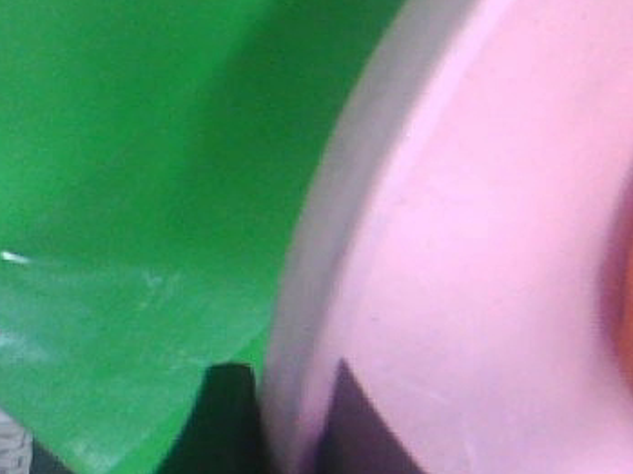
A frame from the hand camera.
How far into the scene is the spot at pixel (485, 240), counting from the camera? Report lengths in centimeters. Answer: About 12.5 centimeters.
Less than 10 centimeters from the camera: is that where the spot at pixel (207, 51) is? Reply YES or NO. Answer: NO
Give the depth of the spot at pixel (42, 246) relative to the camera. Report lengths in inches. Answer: It's roughly 7.1 inches from the lens.
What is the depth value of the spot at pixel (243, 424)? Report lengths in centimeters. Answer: It's about 9.9 centimeters away.
